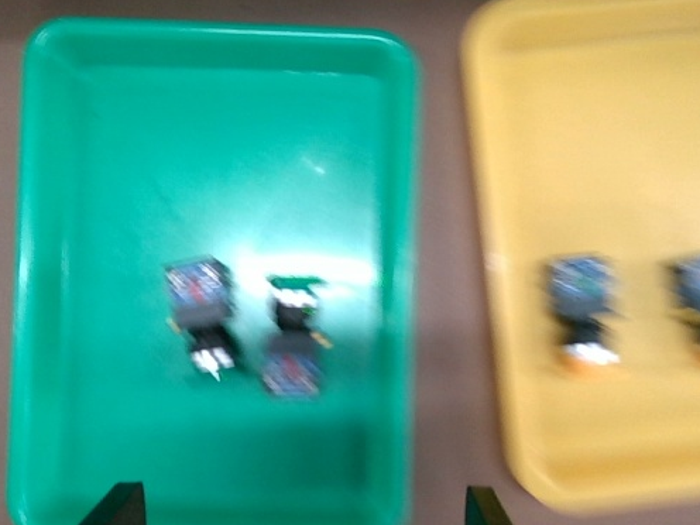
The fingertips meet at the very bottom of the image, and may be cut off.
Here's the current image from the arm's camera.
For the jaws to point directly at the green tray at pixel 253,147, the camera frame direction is up.
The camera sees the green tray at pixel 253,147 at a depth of 373 millimetres.
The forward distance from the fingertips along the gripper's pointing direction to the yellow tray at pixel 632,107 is 235 millimetres.
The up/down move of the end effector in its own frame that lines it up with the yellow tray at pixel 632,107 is 169 millimetres up.
